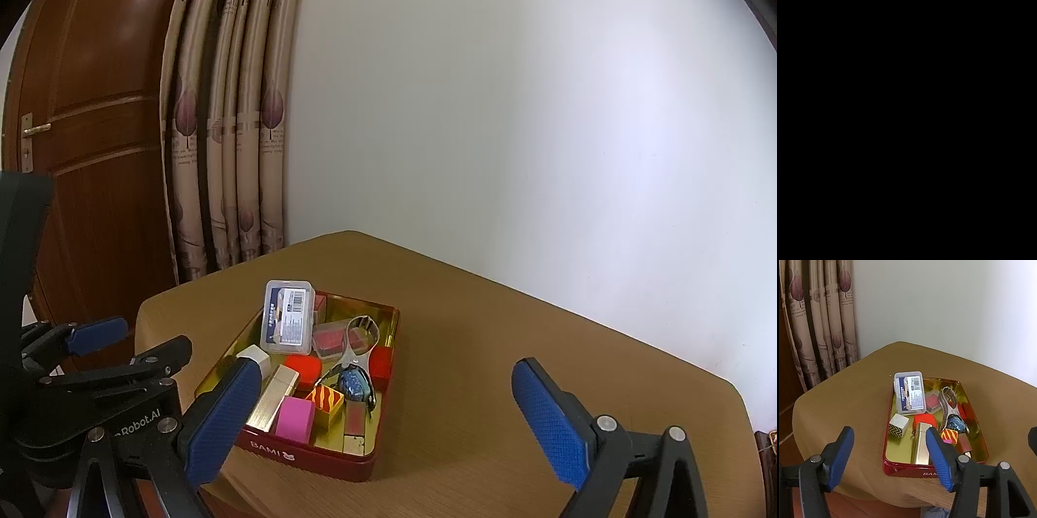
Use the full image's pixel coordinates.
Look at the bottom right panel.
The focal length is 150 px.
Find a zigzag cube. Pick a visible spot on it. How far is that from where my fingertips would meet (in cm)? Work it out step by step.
Where the fingertips would meet: at (889, 427), depth ~ 13.1 cm
Zigzag cube: at (898, 428), depth ~ 27.0 cm
Forward = object depth - fingertip depth = 27.0 - 13.1 = 13.9 cm
Right of the fingertips ~ 1.7 cm
Down from the fingertips ~ 3.9 cm
Straight-line distance = sqrt(forward**2 + right**2 + down**2) = sqrt(13.9**2 + 1.7**2 + 3.9**2) = 14.5 cm
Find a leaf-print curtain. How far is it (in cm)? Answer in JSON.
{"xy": [824, 318], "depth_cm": 71.0}
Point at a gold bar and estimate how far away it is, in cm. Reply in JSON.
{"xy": [920, 446], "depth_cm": 23.9}
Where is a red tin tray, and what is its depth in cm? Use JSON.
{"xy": [974, 425], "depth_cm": 26.8}
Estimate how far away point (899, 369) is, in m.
0.516
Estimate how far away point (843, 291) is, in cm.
70.8
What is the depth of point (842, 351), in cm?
89.5
